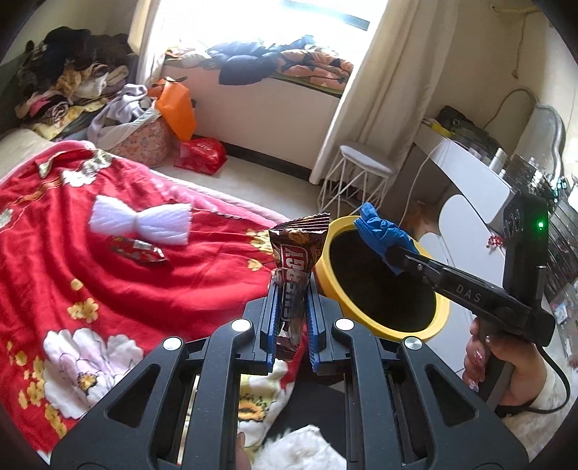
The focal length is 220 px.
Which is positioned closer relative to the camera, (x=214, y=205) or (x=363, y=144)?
(x=214, y=205)

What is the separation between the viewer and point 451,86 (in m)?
0.892

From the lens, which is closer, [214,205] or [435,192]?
[214,205]

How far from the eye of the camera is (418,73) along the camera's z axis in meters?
0.874

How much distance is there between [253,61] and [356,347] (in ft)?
4.896

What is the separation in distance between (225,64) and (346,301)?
154.2 cm

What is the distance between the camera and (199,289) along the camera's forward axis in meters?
0.238

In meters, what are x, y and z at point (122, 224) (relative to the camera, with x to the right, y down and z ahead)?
(-0.221, -0.008, 0.235)

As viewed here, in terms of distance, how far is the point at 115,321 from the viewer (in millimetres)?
170

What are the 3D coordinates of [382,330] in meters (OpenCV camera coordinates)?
(0.117, 0.125, 0.241)

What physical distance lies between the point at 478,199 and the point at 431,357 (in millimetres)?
750

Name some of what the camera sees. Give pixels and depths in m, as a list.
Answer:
- red floral blanket (119,286): 0.195 m
- yellow bin (336,253): 0.424 m
- red foil wrapper (139,250): 0.235 m
- brown snack wrapper (294,260): 0.099 m

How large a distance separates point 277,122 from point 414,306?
1357 mm

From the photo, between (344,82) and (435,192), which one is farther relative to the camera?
(435,192)

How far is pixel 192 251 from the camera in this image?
0.280 m

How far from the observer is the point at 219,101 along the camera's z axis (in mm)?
1319

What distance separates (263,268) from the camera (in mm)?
293

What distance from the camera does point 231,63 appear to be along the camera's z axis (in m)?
1.108
